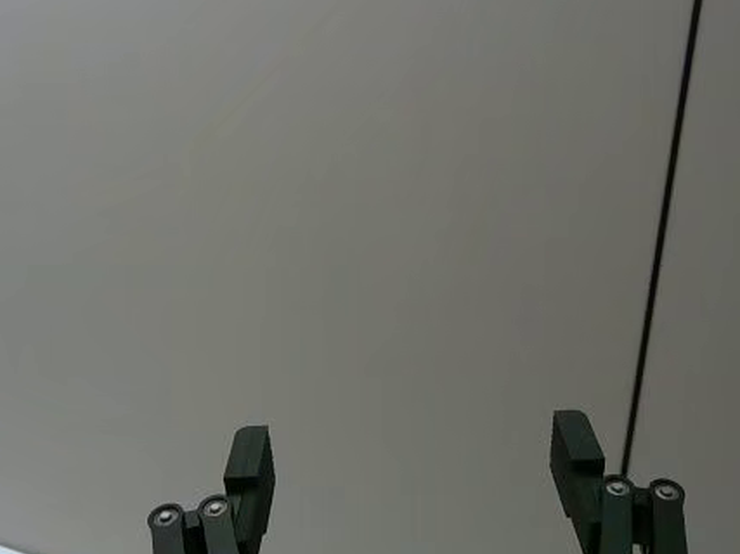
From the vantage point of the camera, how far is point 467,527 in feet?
1.406

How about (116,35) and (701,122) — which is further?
(116,35)

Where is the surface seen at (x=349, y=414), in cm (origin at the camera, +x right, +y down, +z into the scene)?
(-1.3, 8.6, 43.5)

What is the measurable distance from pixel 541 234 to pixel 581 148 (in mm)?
50

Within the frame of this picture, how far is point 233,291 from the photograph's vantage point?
44.0cm

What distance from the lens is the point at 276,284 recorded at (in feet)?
1.403

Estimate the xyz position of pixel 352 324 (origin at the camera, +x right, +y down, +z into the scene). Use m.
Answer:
(-0.010, 0.028, 0.416)

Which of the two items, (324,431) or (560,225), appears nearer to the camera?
(560,225)

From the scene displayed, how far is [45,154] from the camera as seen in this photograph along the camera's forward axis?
1.519ft

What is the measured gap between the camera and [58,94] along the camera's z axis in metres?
0.446

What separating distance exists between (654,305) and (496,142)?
0.386 feet

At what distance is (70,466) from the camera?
53.6 centimetres

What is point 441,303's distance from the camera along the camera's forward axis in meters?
0.391

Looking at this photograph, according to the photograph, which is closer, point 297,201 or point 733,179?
point 733,179

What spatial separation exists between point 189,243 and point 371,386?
148 mm

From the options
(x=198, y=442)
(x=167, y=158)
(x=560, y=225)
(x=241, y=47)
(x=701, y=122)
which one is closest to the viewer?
(x=701, y=122)

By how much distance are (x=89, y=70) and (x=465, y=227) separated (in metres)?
0.260

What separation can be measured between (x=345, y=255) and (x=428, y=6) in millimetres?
148

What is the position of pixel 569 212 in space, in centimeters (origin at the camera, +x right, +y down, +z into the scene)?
(10.4, -3.4, 35.0)

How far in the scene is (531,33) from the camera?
0.330 m

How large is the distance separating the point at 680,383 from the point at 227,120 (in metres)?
0.294

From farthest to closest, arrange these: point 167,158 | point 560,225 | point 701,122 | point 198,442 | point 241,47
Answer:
point 198,442, point 167,158, point 241,47, point 560,225, point 701,122

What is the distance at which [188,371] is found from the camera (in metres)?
0.472
